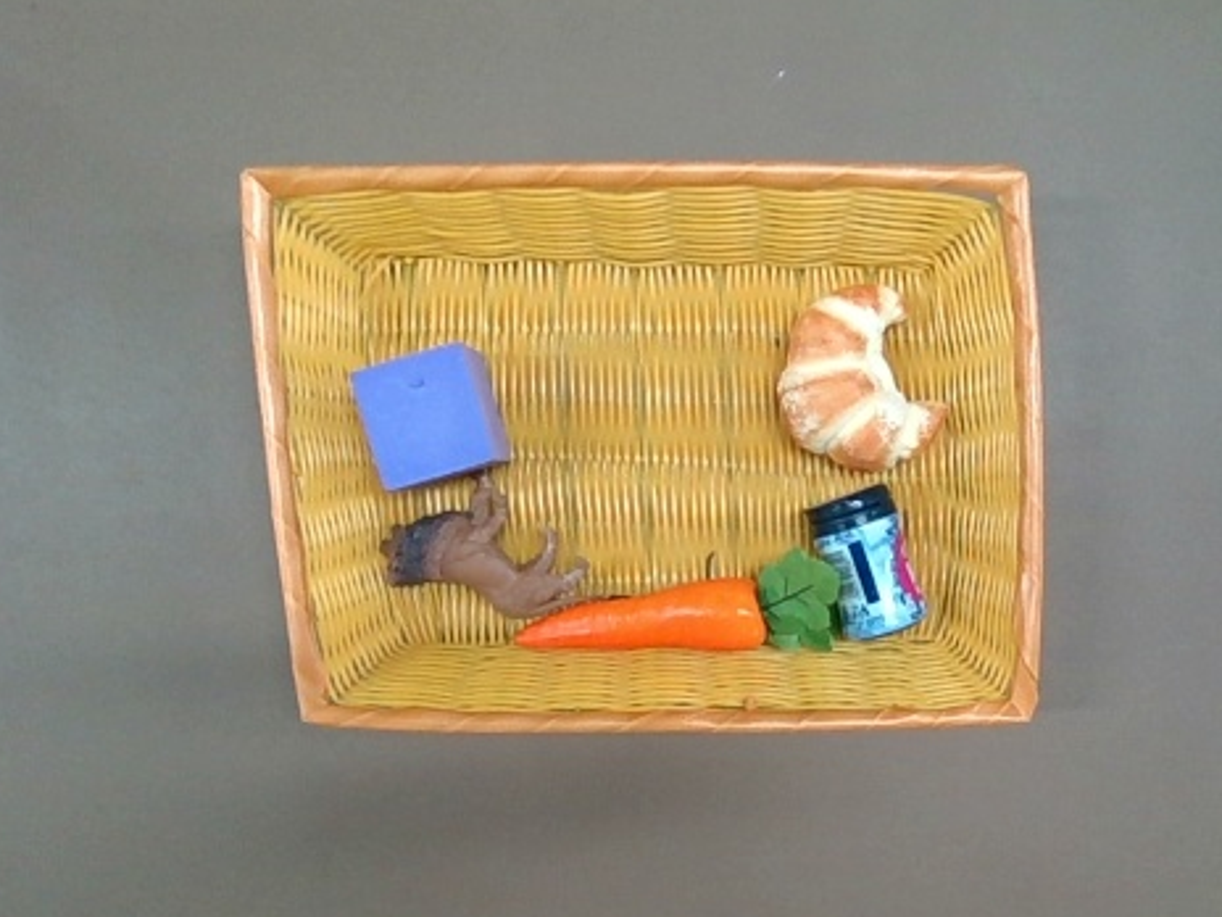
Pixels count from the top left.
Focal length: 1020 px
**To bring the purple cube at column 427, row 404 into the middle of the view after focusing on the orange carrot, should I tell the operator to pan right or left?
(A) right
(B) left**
B

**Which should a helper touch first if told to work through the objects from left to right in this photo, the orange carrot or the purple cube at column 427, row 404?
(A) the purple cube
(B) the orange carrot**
A

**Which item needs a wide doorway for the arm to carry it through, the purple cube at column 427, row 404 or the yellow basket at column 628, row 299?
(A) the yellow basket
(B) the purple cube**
A

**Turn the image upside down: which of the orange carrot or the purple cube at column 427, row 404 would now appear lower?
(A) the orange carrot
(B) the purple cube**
B

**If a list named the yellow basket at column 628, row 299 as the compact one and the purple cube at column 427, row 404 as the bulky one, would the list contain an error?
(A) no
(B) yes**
B

